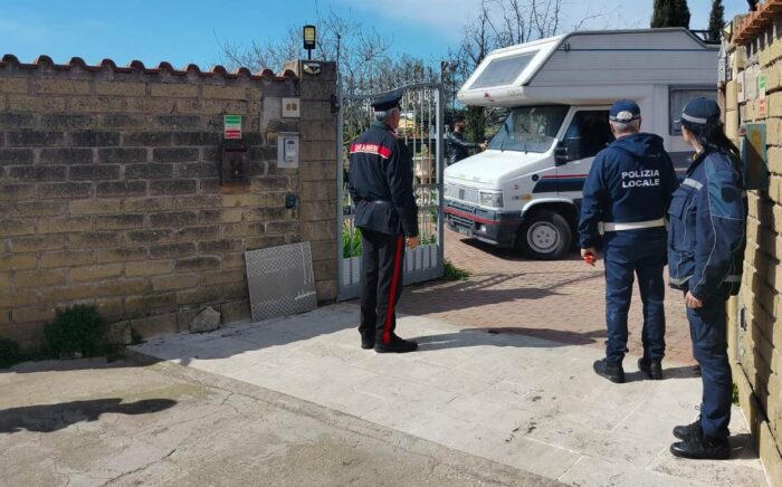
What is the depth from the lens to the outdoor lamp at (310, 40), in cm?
802.3
